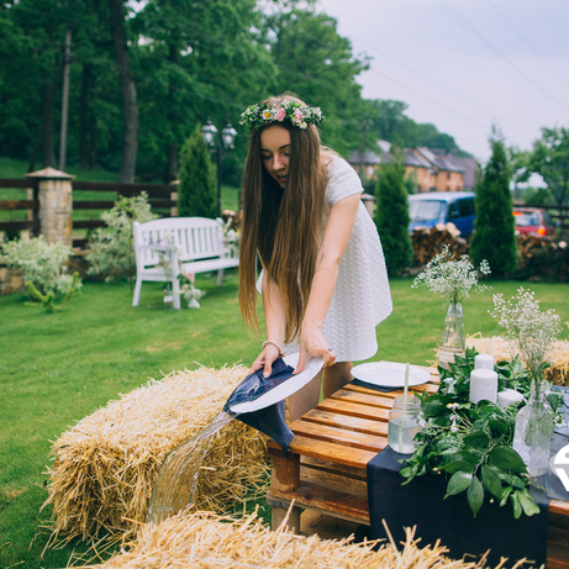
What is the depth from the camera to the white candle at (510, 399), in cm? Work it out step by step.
Opposite edges: (497, 398), (523, 398)
Actual size across the line of sight ≈ 9.5 cm
Size in the image = 523 - 497 = 26 px
Focal length ≈ 520 px
Depth = focal length · actual size / size in the image = 520 · 9.5 / 26 = 190.0 cm
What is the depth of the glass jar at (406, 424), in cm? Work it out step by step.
Opposite edges: (409, 394), (405, 454)
Actual size across the line of sight ≈ 21.0 cm
Size in the image = √((409 - 405)² + (454 - 394)²) = 60 px
Depth = focal length · actual size / size in the image = 520 · 21.0 / 60 = 182.0 cm
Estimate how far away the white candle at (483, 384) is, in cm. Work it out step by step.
Opposite edges: (477, 369), (477, 403)
Actual size across the line of sight ≈ 12.9 cm
Size in the image = 403 - 369 = 34 px
Depth = focal length · actual size / size in the image = 520 · 12.9 / 34 = 197.3 cm
